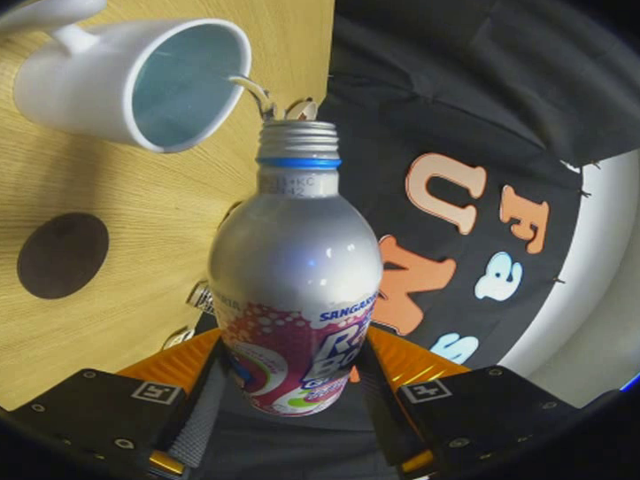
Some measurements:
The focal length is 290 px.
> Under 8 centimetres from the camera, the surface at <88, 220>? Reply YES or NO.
NO
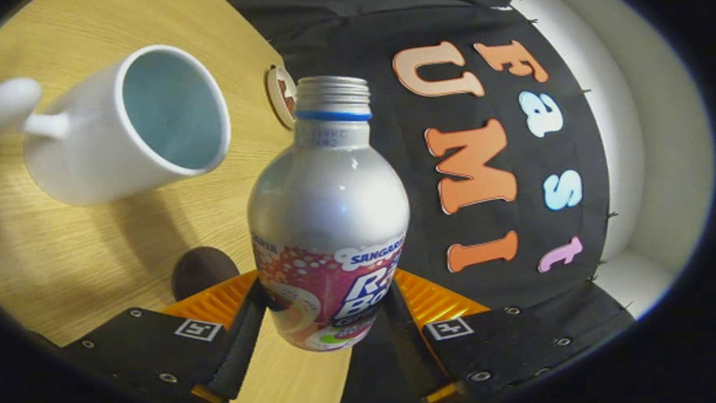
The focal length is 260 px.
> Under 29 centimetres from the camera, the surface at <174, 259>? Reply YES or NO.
YES
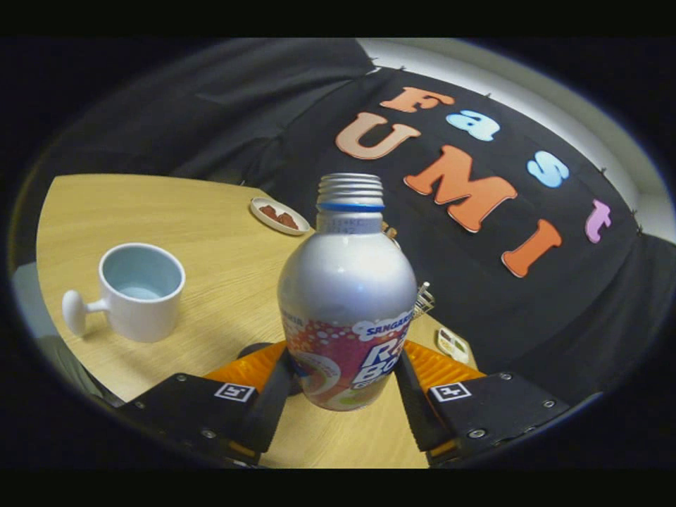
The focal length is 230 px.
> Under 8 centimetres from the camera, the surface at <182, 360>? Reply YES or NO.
NO
